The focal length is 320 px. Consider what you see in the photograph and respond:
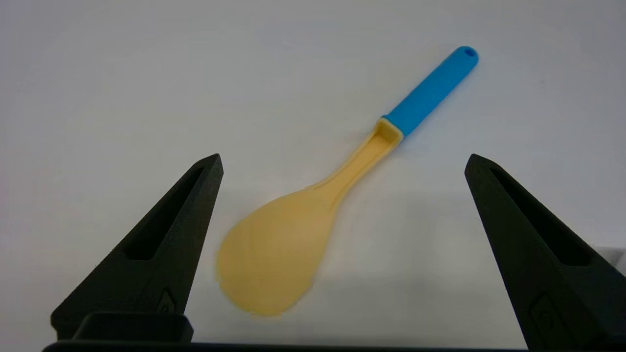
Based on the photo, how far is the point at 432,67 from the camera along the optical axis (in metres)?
0.223

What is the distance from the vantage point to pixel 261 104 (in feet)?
0.704

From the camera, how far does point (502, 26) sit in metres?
0.236

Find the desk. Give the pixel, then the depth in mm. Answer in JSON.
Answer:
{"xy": [97, 73], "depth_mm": 226}

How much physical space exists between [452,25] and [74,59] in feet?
0.927

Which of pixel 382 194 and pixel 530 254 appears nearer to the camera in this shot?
pixel 530 254

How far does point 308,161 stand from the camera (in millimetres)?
199

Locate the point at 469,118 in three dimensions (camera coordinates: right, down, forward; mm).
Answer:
(103, -38, 208)

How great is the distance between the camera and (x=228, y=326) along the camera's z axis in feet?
0.541

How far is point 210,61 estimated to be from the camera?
22.9cm

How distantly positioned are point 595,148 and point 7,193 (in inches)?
14.48

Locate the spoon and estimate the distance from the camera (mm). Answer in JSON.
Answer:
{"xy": [313, 214], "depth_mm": 182}

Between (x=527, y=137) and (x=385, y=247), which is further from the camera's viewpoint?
(x=527, y=137)

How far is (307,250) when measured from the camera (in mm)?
177

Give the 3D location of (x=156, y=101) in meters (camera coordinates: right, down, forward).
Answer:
(-0.109, -0.051, 0.217)

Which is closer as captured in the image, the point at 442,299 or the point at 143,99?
the point at 442,299

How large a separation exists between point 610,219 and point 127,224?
28.1cm

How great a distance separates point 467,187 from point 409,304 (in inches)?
3.06

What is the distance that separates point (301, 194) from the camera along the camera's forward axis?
188 millimetres
